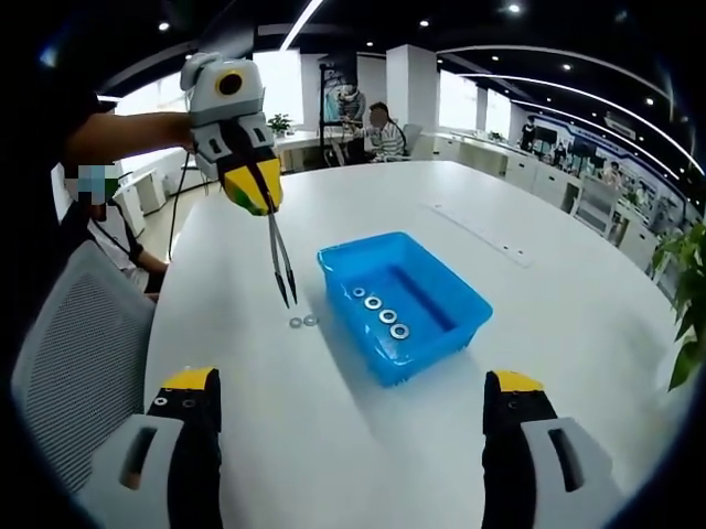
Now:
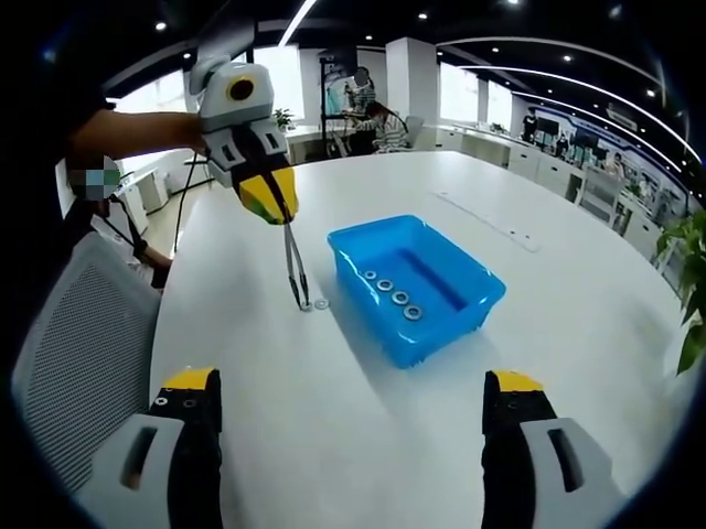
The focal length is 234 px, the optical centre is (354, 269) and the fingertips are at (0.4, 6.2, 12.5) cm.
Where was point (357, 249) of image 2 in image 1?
[348, 266]
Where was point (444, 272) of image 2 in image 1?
[432, 291]
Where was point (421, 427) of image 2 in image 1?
[405, 443]
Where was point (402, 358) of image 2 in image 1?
[386, 378]
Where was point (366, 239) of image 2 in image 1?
[357, 256]
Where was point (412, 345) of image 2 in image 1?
[396, 365]
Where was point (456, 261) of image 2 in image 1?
[444, 281]
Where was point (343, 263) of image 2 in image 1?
[333, 281]
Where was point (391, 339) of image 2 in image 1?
[376, 359]
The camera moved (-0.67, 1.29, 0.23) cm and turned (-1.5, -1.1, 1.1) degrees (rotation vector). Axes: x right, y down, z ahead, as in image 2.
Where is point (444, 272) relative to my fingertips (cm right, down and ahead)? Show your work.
Same point in image 1: (432, 291)
Lens distortion: too large to triangulate
Depth ≈ 26.3 cm
Right of the camera ≈ 10.6 cm
Down from the camera ≈ 0.4 cm
From the fingertips = (right, down, depth) - fingertips = (10.6, 0.4, 26.3) - (0.4, 6.2, 12.5) = (10.2, -5.8, 13.8) cm
Between the fingers? no
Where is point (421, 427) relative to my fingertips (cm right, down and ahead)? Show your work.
Same point in image 1: (405, 443)
Lens distortion: too large to triangulate
Depth ≈ 14.4 cm
Right of the camera ≈ 5.2 cm
Down from the camera ≈ 12.1 cm
From the fingertips = (right, down, depth) - fingertips = (5.2, 12.1, 14.4) - (0.4, 6.2, 12.5) = (4.8, 5.9, 1.9) cm
Between the fingers? no
